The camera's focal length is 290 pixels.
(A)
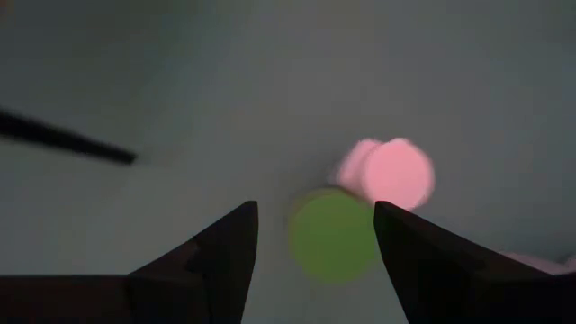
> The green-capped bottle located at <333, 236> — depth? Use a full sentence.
Along the camera's viewing axis, the green-capped bottle located at <333, 236> is 160 millimetres out.
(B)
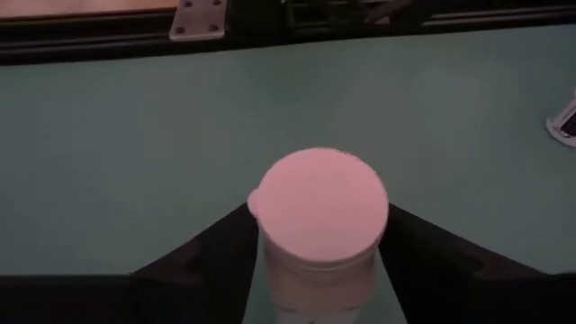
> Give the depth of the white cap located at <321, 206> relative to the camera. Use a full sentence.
Seen from the camera, the white cap located at <321, 206> lies at a depth of 84 millimetres.
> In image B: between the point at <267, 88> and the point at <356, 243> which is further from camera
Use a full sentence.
Between the point at <267, 88> and the point at <356, 243>, the greater distance from the camera belongs to the point at <267, 88>.
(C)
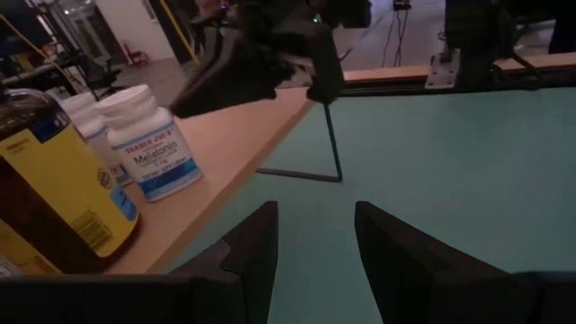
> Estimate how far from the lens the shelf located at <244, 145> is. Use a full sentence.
The photo places the shelf located at <244, 145> at a depth of 295 millimetres.
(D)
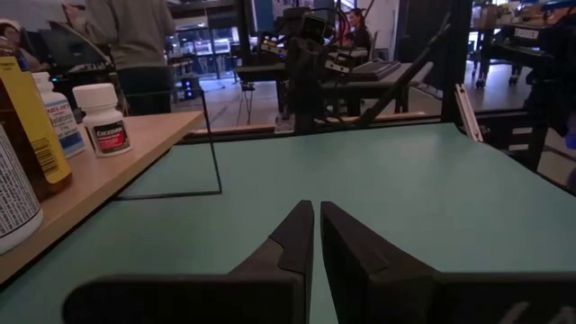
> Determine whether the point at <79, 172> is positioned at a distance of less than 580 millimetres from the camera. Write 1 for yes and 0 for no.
1
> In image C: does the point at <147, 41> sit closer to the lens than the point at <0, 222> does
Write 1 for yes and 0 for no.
0
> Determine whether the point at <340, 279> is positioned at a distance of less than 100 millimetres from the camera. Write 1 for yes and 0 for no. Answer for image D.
1
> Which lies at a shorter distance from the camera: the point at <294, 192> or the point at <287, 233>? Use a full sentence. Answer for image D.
When the point at <294, 192> and the point at <287, 233> are compared by distance to the camera, the closer is the point at <287, 233>.
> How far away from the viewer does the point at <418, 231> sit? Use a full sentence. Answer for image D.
Judging by eye, the point at <418, 231> is 379 millimetres from the camera.
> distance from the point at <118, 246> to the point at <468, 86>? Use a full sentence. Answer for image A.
The 3D distance between the point at <118, 246> and the point at <468, 86> comes to 336 millimetres.
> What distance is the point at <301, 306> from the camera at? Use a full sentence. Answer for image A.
The range from the camera to the point at <301, 306> is 237 millimetres.
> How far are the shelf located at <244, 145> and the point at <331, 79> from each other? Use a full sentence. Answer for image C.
The 3D distance between the shelf located at <244, 145> and the point at <331, 79> comes to 128 millimetres.
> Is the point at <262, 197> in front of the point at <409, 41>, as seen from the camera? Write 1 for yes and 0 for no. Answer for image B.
1
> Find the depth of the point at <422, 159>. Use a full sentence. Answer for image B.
Judging by eye, the point at <422, 159> is 199 millimetres from the camera.
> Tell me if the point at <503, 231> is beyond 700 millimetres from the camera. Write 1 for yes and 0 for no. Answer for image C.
0
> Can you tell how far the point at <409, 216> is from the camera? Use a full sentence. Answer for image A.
The distance between the lens and the point at <409, 216> is 90 millimetres.
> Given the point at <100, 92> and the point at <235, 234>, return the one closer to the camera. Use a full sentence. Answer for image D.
In the depth comparison of the point at <100, 92> and the point at <235, 234>, the closer one is the point at <100, 92>.
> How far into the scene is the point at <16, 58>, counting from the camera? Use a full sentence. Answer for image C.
From where the picture was taken, the point at <16, 58> is about 2689 millimetres away.
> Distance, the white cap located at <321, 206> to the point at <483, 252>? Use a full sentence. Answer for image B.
The distance of the white cap located at <321, 206> from the point at <483, 252> is about 40 millimetres.
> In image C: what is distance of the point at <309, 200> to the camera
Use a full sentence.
The depth of the point at <309, 200> is 432 millimetres.
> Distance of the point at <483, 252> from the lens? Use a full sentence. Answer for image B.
Seen from the camera, the point at <483, 252> lies at a depth of 66 millimetres.
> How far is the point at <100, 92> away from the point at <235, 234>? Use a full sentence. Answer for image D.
The distance from the point at <100, 92> to the point at <235, 234> is 240 millimetres.
